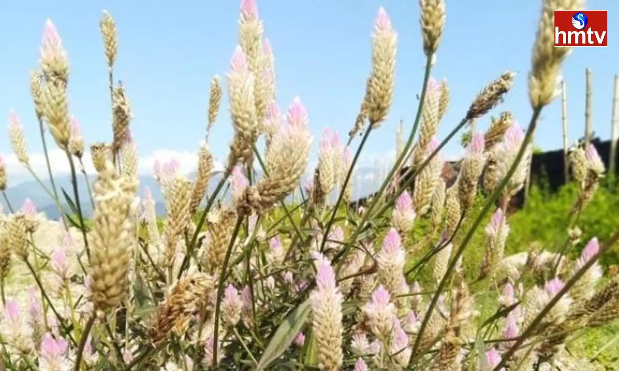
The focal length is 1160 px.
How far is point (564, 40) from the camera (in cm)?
73.2
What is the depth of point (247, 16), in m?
1.075
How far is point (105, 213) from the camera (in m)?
0.671
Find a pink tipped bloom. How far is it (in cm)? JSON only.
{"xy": [380, 313], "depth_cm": 95.7}
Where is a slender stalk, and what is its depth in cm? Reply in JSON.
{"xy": [475, 224], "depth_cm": 80.9}
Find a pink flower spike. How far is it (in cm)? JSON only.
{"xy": [50, 42], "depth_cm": 97.2}
